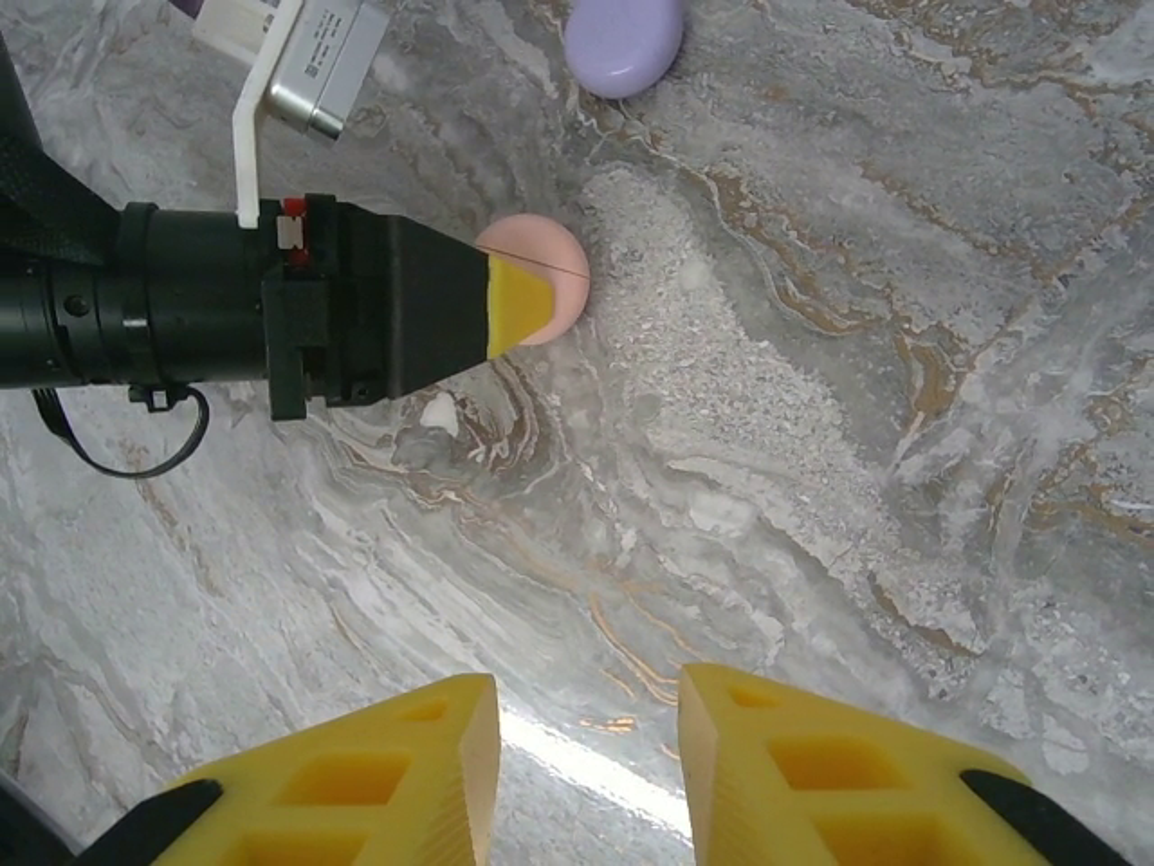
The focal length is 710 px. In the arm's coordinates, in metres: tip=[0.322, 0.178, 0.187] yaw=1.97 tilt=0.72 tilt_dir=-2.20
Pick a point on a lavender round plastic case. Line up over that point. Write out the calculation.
Lavender round plastic case: at (626, 40)
Spot straight below the gripper: (790, 602)
Gap right in the picture ≈ -0.044 m
Gap up in the picture ≈ 0.217 m
Picture right, in the arm's axes = (cos(yaw), sin(yaw)) = (cos(1.97), sin(1.97)) = (-0.389, 0.921)
Picture up, in the arm's axes = (-sin(yaw), cos(yaw)) = (-0.921, -0.389)
Move = gap right · picture right + gap up · picture up = -0.044 · (-0.389, 0.921) + 0.217 · (-0.921, -0.389) = (-0.183, -0.125) m
New position = tip + move = (0.322, 0.178) + (-0.183, -0.125) = (0.139, 0.053) m
Distance to move = √((-0.183)² + (-0.125)²) = 0.222 m
Lined up to begin with (within 0.02 m)? 0.222 ≥ 0.02, so no
